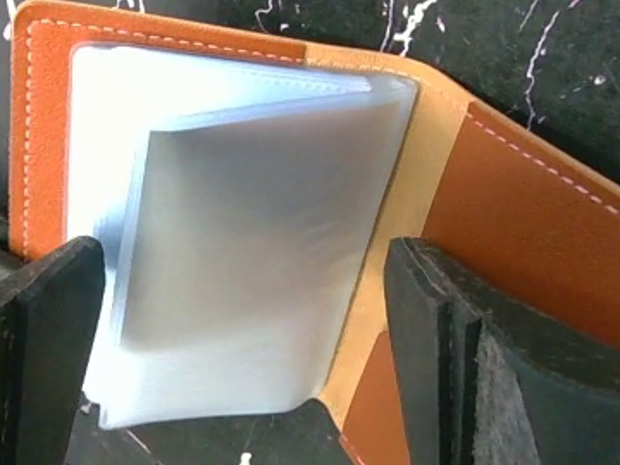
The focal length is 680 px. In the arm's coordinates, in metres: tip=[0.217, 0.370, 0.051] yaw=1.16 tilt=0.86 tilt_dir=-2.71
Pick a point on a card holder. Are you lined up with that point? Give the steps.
Card holder: pixel (533, 221)
Spot straight below the gripper: (243, 248)
Offset right in the image ≈ 0.054 m
Offset up in the image ≈ 0.016 m
Image right, in the arm's axes = (cos(yaw), sin(yaw)) = (cos(1.16), sin(1.16)) = (0.399, 0.917)
Image up, in the arm's axes = (-sin(yaw), cos(yaw)) = (-0.917, 0.399)
Move = offset right * image right + offset up * image up = 0.054 * (0.399, 0.917) + 0.016 * (-0.917, 0.399) = (0.007, 0.056) m
Goal = tip + move = (0.217, 0.370) + (0.007, 0.056) = (0.224, 0.426) m
Length of the move = sqrt(0.007^2 + 0.056^2) = 0.056 m
Lined up (within 0.02 m)? 0.056 >= 0.02, so no
